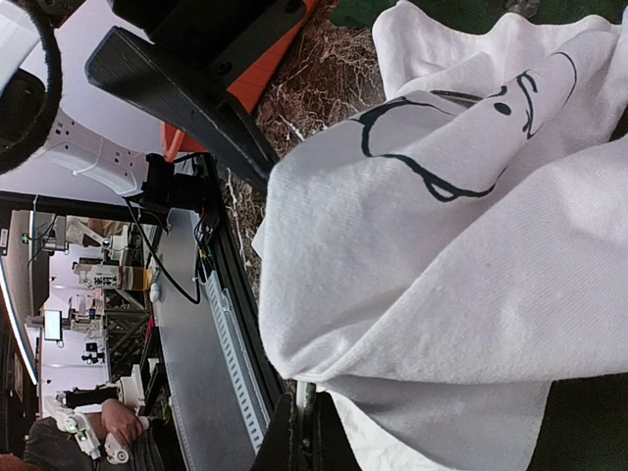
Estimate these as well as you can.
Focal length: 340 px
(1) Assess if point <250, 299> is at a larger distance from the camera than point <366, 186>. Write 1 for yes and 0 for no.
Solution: 1
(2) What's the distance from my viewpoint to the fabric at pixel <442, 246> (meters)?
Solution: roughly 0.081 m
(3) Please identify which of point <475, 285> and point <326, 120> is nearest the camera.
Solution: point <475, 285>
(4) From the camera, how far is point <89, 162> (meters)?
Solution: roughly 0.381 m
